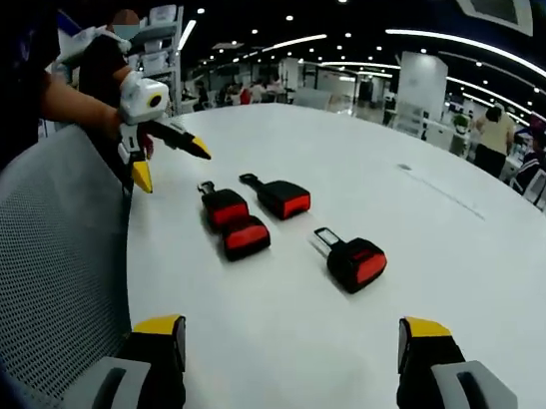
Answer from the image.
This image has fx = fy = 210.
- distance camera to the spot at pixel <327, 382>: 0.1 m
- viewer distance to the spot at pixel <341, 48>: 4.9 m
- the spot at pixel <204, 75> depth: 5.2 m
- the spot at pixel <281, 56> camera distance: 5.5 m
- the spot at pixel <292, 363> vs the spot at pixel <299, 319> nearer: the spot at pixel <292, 363>
